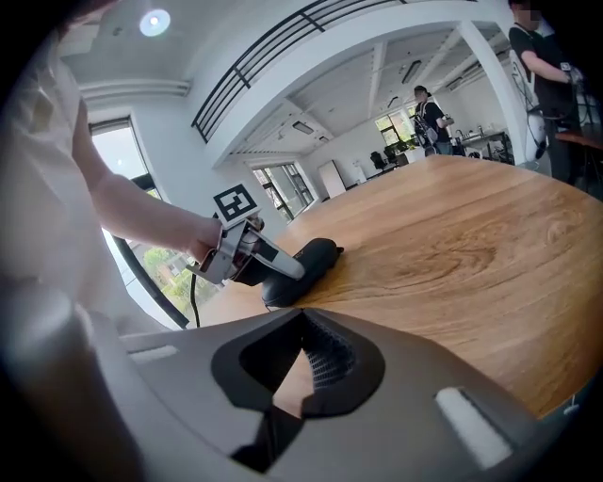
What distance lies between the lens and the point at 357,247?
28.3 centimetres

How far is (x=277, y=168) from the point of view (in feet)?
13.691

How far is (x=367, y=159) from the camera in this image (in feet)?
13.927

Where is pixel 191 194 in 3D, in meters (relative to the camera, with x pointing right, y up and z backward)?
(-1.851, 0.756, -1.981)

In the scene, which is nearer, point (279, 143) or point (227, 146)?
point (227, 146)

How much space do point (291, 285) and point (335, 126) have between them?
5038mm

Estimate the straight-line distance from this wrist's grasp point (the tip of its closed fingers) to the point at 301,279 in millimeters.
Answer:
126

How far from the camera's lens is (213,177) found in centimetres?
230.8

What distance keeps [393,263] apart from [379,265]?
0.022m

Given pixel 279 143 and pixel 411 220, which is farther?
pixel 279 143

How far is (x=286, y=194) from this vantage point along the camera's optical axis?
14.117ft

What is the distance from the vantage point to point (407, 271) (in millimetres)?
166

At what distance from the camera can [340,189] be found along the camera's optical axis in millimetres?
4974

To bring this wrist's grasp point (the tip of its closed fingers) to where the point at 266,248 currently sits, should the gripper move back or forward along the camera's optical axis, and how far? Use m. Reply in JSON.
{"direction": "forward", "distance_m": 0.098}

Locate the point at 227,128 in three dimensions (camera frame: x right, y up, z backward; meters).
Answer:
(-1.253, 1.855, -1.868)

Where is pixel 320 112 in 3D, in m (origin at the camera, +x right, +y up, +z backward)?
(0.418, 2.963, -2.671)

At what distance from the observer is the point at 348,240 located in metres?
0.326

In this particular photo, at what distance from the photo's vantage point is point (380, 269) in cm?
20.0

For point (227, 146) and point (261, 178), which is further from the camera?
point (261, 178)

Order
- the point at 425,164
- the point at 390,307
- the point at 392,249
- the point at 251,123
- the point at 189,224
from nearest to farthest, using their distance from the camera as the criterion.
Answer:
the point at 390,307, the point at 189,224, the point at 392,249, the point at 425,164, the point at 251,123

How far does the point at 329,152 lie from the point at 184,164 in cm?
440.8

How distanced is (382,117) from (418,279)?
5.541m

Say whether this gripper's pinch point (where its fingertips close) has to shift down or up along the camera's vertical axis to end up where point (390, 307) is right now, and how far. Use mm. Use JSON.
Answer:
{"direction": "down", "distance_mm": 25}

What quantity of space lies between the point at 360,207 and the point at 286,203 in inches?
153.70

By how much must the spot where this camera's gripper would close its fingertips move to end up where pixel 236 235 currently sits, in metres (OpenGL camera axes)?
(-0.087, 0.058, -0.084)

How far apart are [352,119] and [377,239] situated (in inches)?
198.06

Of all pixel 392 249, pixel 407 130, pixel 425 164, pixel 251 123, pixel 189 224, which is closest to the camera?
pixel 189 224
